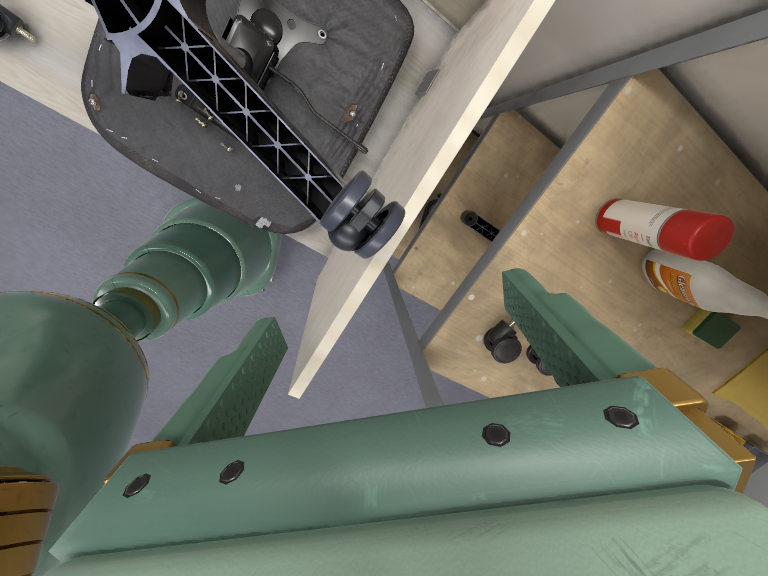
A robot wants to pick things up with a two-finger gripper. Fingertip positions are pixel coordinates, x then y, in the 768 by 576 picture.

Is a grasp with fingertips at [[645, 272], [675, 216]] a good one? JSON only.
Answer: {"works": false, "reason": "slips"}

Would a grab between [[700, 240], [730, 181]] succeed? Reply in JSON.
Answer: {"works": false, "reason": "finger_hits_object"}

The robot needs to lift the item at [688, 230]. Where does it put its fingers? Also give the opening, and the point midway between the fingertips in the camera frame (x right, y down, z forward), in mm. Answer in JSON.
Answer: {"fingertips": [[672, 261], [705, 204]], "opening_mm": 84, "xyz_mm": [439, -78, 445]}

